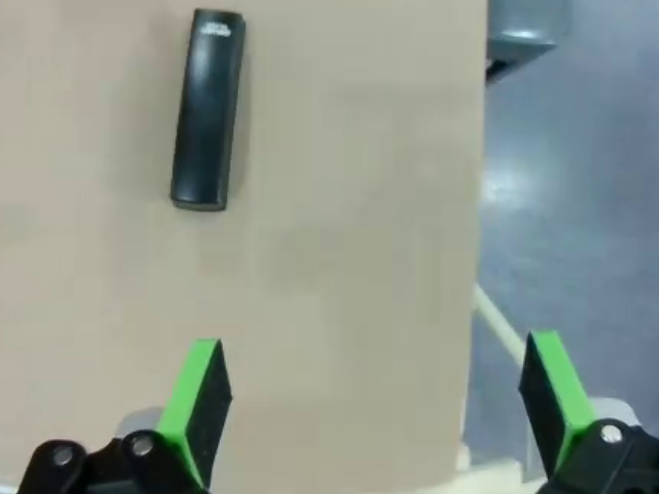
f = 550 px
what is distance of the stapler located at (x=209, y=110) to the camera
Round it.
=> approx. 28cm
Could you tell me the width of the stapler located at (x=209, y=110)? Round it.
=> approx. 3cm
